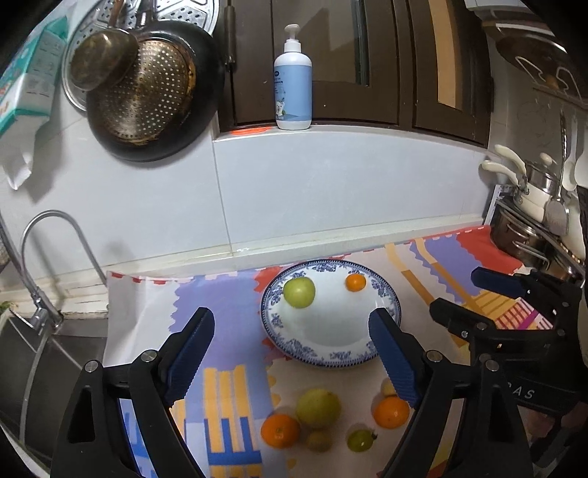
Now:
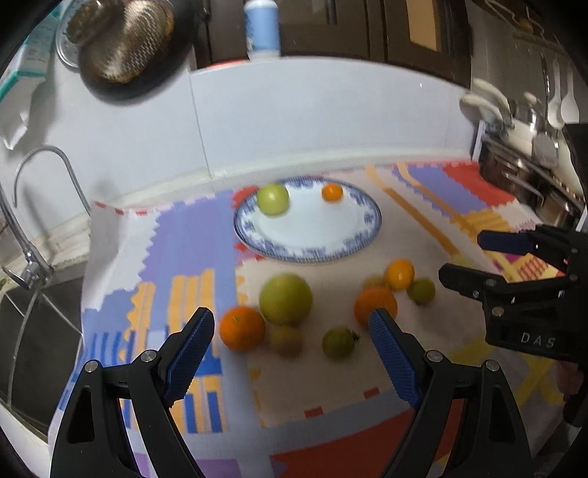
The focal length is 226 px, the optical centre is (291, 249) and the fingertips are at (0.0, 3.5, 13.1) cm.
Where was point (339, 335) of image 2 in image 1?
[361, 435]
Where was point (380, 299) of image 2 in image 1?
[397, 409]
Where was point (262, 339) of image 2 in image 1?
[297, 439]
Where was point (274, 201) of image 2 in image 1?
[301, 295]
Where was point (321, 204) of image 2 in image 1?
[345, 298]
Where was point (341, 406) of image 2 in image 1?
out of view
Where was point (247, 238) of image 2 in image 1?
[276, 337]
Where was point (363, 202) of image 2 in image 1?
[384, 293]
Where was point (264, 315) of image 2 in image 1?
[300, 420]
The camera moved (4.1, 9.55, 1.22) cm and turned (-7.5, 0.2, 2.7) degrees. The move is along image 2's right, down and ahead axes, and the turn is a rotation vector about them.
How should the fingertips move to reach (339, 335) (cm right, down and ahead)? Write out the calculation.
In image 1: (361, 435)
Lens distortion: too large to triangulate
Depth ≈ 17.4 cm
Right of the camera ≈ 4.0 cm
Down from the camera ≈ 7.0 cm
From the fingertips = (right, down, depth) − fingertips = (4.0, 7.0, 17.4) − (0.0, 3.5, 13.1) = (4.0, 3.5, 4.3) cm
Would closing now pinch that exact spot? no
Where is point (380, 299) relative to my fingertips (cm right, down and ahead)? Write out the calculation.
In image 1: (397, 409)
Lens distortion: too large to triangulate
Depth ≈ 18.2 cm
Right of the camera ≈ 7.7 cm
Down from the camera ≈ 4.3 cm
From the fingertips = (right, down, depth) − fingertips = (7.7, 4.3, 18.2) − (0.0, 3.5, 13.1) = (7.7, 0.8, 5.1) cm
Would closing now pinch that exact spot? no
